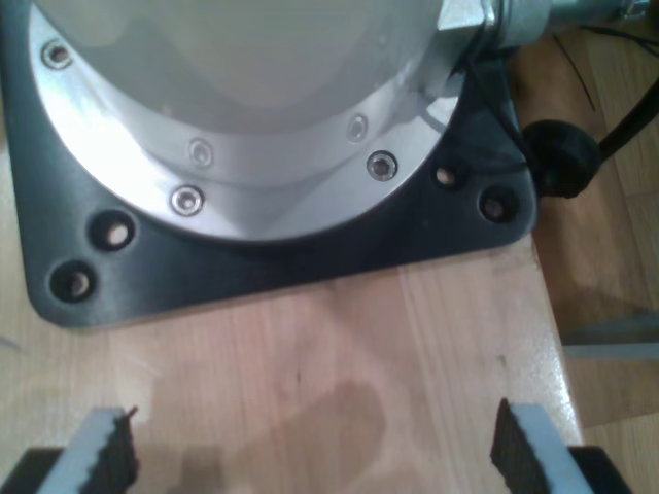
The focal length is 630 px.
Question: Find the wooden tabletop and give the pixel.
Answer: x=340, y=351

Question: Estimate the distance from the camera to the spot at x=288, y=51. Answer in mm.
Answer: 115 mm

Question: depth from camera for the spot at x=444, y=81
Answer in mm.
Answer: 177 mm

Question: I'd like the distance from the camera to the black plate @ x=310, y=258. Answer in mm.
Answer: 182 mm

